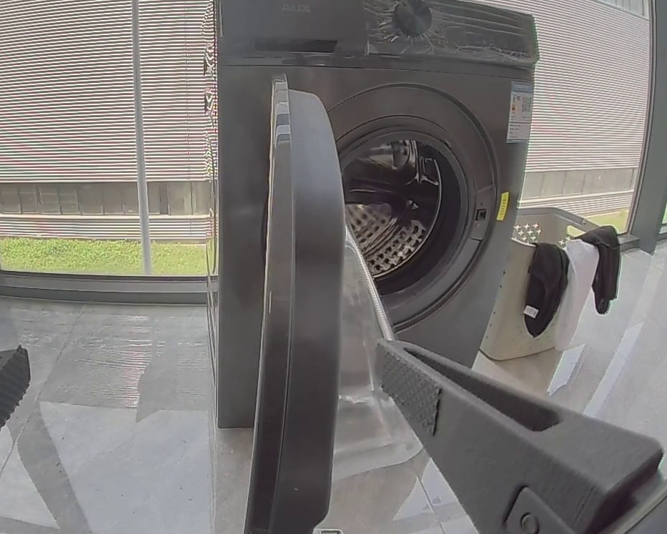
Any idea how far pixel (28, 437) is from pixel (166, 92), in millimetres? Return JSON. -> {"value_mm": 948}
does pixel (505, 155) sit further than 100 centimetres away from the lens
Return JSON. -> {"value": false}
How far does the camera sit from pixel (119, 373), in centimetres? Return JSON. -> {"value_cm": 82.6}
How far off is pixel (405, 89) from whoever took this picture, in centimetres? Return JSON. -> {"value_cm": 54.4}
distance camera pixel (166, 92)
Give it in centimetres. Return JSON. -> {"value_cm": 88.8}
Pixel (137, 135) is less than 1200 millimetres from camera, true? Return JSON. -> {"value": true}
